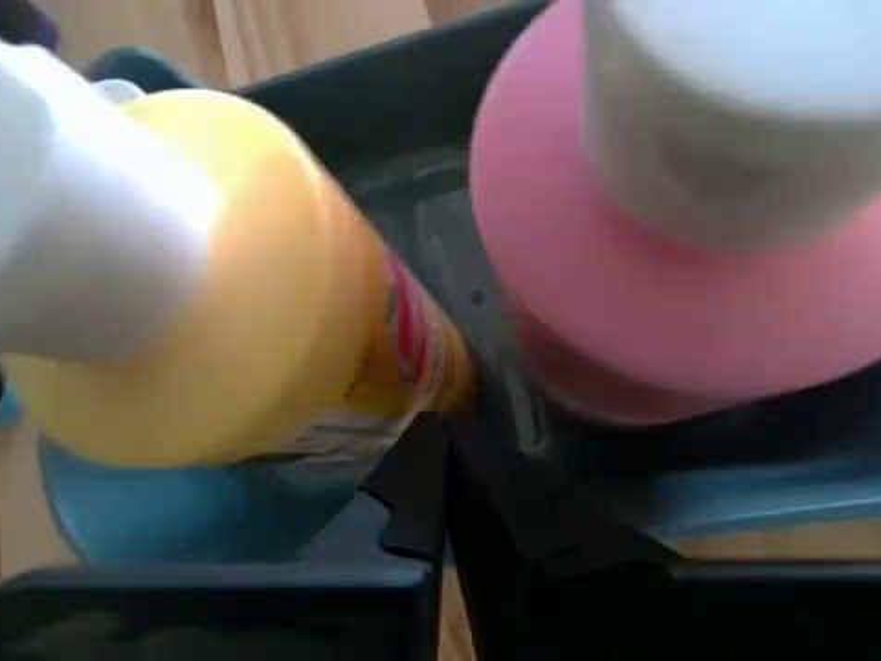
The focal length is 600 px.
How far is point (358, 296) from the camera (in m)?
0.078
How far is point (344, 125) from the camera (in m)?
0.200
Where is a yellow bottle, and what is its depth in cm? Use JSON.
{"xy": [223, 333], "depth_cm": 6.5}
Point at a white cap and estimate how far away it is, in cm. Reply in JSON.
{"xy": [10, 213], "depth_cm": 4.6}
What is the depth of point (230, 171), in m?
0.068
